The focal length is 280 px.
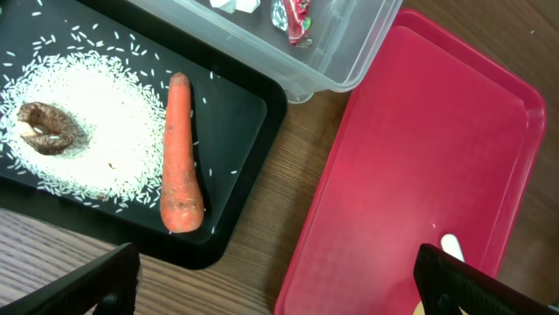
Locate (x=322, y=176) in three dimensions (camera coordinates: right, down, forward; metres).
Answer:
(0.048, 0.020, 0.320)

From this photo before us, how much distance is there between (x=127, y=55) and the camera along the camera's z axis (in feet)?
0.856

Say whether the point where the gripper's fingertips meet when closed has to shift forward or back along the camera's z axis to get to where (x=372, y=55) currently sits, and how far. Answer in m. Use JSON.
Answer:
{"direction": "forward", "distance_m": 0.126}

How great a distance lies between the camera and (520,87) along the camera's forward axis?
0.391 meters

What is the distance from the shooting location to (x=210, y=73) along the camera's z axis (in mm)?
282

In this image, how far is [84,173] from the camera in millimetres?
254

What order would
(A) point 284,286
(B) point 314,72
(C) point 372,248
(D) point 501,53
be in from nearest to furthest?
(B) point 314,72 < (A) point 284,286 < (C) point 372,248 < (D) point 501,53

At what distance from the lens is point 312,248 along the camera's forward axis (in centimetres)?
32.3

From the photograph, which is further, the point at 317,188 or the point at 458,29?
the point at 458,29

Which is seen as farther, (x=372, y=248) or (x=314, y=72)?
(x=372, y=248)

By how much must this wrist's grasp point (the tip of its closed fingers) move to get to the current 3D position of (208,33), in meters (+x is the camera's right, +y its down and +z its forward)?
(-0.057, -0.134, 0.132)

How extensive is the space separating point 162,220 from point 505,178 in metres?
0.456

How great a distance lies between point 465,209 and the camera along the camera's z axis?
384mm

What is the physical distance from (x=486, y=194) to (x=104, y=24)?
50.1 centimetres

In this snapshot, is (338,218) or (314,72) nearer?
(314,72)

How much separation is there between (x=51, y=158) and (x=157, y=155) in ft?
0.287

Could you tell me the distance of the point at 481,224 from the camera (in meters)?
0.394

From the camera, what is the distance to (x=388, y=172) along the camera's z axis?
13.64 inches

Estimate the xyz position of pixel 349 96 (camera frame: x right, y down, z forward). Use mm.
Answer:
(81, -71, 329)

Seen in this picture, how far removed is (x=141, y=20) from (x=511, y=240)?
0.547m

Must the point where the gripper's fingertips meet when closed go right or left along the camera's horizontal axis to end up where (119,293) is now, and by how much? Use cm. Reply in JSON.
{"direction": "left", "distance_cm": 4.7}

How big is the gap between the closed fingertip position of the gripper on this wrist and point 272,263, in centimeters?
23.3

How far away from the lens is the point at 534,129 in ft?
1.322

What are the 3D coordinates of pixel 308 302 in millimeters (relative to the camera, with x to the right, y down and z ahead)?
(33, 166, 326)

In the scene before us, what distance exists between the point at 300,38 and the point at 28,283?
0.335 meters

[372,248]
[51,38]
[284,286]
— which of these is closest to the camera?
[51,38]

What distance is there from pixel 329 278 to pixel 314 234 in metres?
0.058
